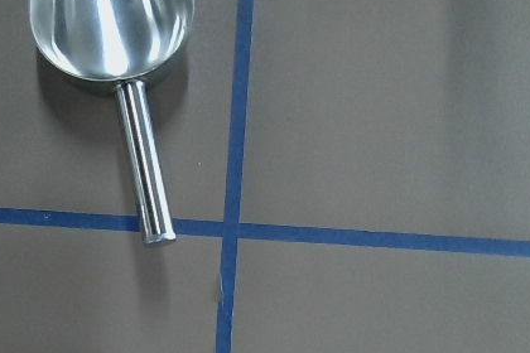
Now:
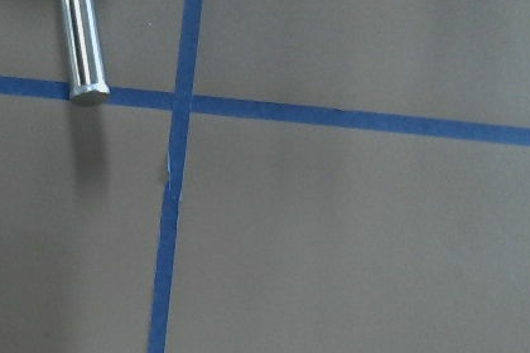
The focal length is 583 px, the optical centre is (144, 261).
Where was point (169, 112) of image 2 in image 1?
[220, 239]
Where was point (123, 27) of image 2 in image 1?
[176, 167]
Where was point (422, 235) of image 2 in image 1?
[449, 339]
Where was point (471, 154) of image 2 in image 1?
[488, 266]
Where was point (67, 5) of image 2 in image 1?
[137, 165]
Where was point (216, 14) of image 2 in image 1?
[257, 153]
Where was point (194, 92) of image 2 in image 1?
[241, 221]
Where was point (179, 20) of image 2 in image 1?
[225, 160]
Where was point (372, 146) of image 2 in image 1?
[400, 262]
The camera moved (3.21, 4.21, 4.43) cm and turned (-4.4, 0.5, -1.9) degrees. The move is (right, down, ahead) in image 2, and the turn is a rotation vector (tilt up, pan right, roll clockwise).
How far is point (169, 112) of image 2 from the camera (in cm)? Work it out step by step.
Same point in image 1: (220, 239)
Lens distortion: small
Corrected for the turn = (220, 239) rotated by (4.4, -0.5, 1.9) degrees = (217, 196)
Shift in y = 196 − 112 = 84 px
Pixels from centre = 196 − 261 = -65 px
Depth = (focal length × move down − pixels from centre × move ahead) ÷ shift = (583 × 4.21 − (-65) × 4.43) ÷ 84 = (2454.43 − (-287.95)) ÷ 84 = 2742.38 ÷ 84 = 32.6 cm
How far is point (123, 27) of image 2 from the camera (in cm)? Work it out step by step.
Same point in image 1: (176, 167)
Lens distortion: small
Corrected for the turn = (176, 167) rotated by (4.4, -0.5, 1.9) degrees = (175, 122)
Shift in y = 122 − 27 = 95 px
Pixels from centre = 122 − 261 = -139 px
Depth = (focal length × move down − pixels from centre × move ahead) ÷ shift = (583 × 4.21 − (-139) × 4.43) ÷ 95 = (2454.43 − (-615.77)) ÷ 95 = 3070.2 ÷ 95 = 32.3 cm
